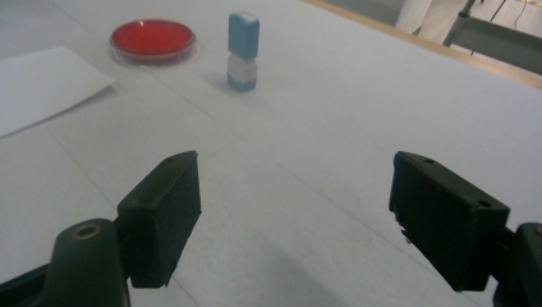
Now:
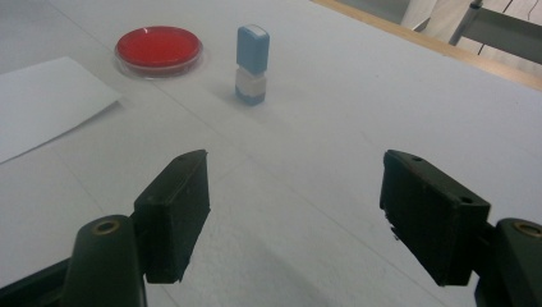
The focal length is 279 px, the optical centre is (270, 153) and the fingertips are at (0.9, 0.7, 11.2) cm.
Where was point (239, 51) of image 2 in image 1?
[230, 38]
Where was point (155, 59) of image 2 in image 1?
[148, 48]
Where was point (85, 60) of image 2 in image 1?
[79, 50]
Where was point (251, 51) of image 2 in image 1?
[241, 36]
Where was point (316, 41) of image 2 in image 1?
[308, 36]
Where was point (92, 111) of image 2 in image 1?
[86, 94]
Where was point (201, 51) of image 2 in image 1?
[194, 42]
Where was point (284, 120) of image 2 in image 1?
[275, 106]
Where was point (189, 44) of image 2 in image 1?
[182, 35]
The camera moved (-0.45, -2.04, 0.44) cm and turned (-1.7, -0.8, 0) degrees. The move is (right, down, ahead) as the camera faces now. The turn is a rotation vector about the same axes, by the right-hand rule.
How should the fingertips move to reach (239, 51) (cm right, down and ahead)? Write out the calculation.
In image 1: (230, 38)
Lens distortion: small
Corrected for the turn = (230, 38) rotated by (1.7, 0.8, 0) degrees = (233, 28)
Parallax in y = 28 - 51 = -23 px
Pixels from centre = 28 - 153 = -125 px
Depth = (focal length · move down - pixels from centre · move ahead) / parallax = (279 · (-2.04) - (-125) · 0.44) / (-23) = (-569.16 - (-55)) / (-23) = -514.16 / (-23) = 22.4 cm
Right of the camera = (x - centre x) · depth / focal length = (239 - 270) · 22.4 / 279 = -2.5 cm
Down from the camera = (y - centre y) · depth / focal length = (51 - 153) · 22.4 / 279 = -8.2 cm
Offset = (right, down, depth) - fingertips = (-2.5, -8.2, 22.4) - (0.9, 0.7, 11.2) = (-3.4, -8.9, 11.2) cm
Between the fingers? no
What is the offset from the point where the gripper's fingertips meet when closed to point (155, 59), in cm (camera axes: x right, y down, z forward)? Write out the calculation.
In image 1: (148, 48)
Lens distortion: small
Corrected for the turn = (148, 48) rotated by (1.7, 0.8, 0) degrees = (151, 39)
Parallax in y = 39 - 59 = -20 px
Pixels from centre = 39 - 153 = -114 px
Depth = (focal length · move down - pixels from centre · move ahead) / parallax = (279 · (-2.04) - (-114) · 0.44) / (-20) = (-569.16 - (-50.16)) / (-20) = -519 / (-20) = 25.9 cm
Right of the camera = (x - centre x) · depth / focal length = (155 - 270) · 25.9 / 279 = -10.7 cm
Down from the camera = (y - centre y) · depth / focal length = (59 - 153) · 25.9 / 279 = -8.7 cm
Offset = (right, down, depth) - fingertips = (-10.7, -8.7, 25.9) - (0.9, 0.7, 11.2) = (-11.6, -9.4, 14.7) cm
Between the fingers? no
